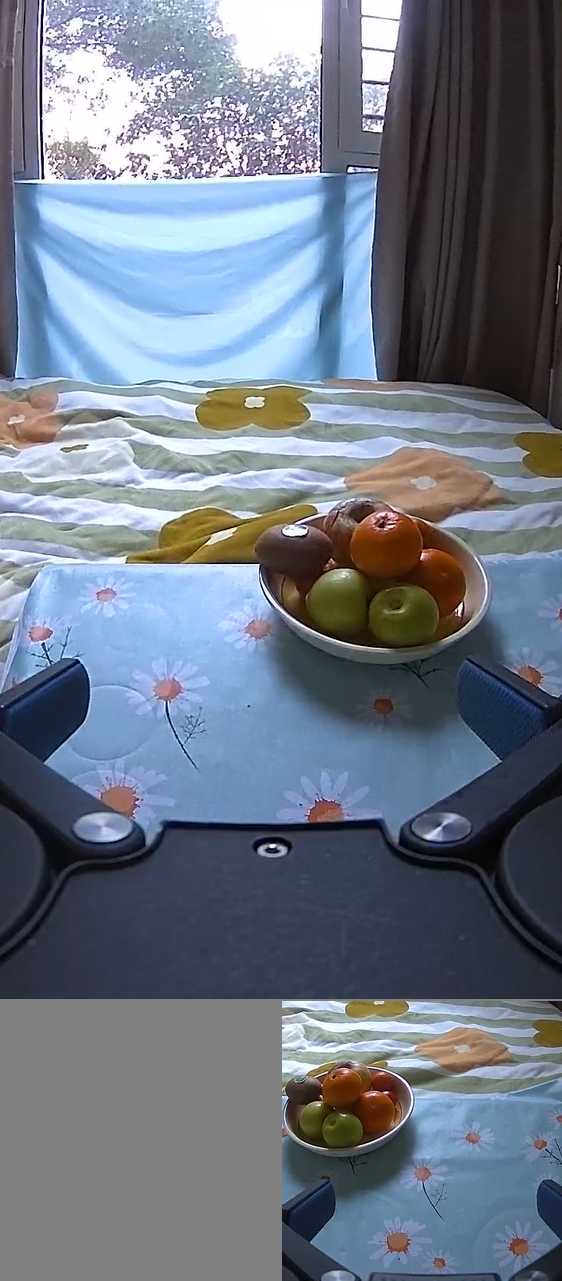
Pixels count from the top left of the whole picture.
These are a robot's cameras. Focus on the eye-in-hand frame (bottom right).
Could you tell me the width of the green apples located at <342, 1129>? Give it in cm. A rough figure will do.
5 centimeters
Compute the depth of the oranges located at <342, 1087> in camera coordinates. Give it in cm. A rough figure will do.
42 centimeters
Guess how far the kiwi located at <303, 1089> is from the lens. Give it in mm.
454 millimeters
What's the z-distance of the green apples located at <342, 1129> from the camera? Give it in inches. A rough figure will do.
16 inches
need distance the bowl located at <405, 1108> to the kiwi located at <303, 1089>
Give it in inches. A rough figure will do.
6 inches
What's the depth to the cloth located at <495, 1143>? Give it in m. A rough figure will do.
0.46 meters
